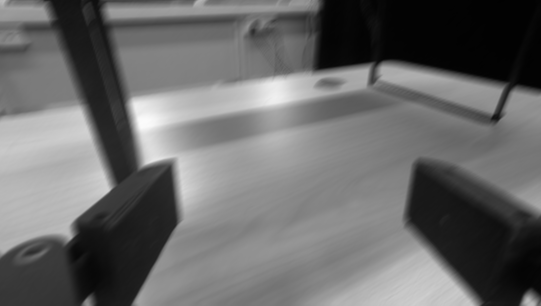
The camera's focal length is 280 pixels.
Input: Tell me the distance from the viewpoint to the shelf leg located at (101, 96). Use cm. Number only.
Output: 10.5
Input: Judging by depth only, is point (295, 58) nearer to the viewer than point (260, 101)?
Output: no
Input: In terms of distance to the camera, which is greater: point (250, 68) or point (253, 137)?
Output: point (250, 68)
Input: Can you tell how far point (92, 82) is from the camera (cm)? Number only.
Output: 10.1
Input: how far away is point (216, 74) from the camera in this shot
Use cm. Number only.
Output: 129.5
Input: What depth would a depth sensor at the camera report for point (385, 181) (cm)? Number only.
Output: 17.8
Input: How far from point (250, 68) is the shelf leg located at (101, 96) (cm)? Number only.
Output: 130.7
